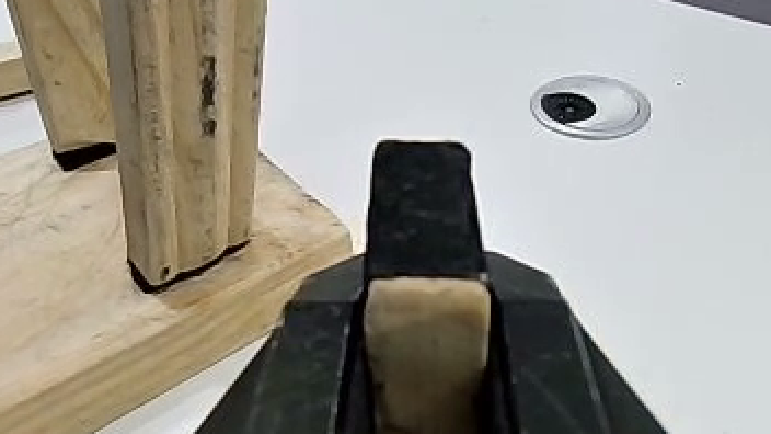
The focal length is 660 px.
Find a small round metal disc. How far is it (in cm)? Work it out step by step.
Position in the image: (585, 104)
Edge pixels: (531, 107), (649, 107)
Size in pixels = 649 - 531 = 118 px
Physical size ≈ 5.0 cm
Depth = focal length · physical size / size in pixels = 660 · 5.0 / 118 = 28.0 cm
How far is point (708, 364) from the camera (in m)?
0.196
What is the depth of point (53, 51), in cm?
24.2
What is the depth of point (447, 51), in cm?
33.0
